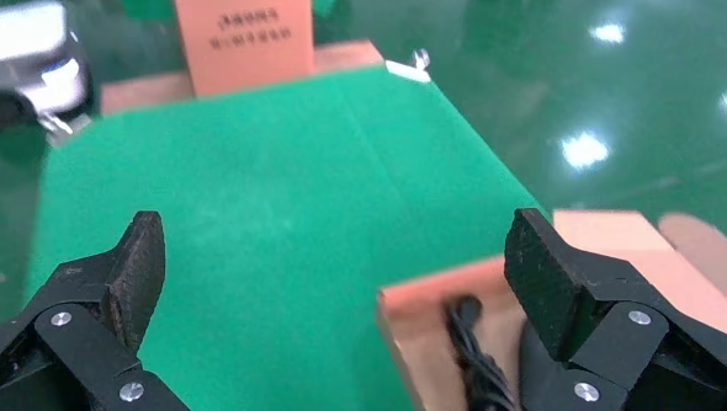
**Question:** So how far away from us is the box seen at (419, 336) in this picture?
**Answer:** 0.52 m

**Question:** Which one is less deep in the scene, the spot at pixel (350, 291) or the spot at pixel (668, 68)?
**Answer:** The spot at pixel (350, 291)

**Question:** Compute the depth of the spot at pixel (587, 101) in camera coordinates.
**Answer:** 2.02 m

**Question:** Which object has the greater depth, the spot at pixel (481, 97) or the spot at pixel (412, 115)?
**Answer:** The spot at pixel (481, 97)

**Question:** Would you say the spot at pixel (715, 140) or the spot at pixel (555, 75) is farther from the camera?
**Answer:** The spot at pixel (555, 75)

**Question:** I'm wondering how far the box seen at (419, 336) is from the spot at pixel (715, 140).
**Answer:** 1.75 m

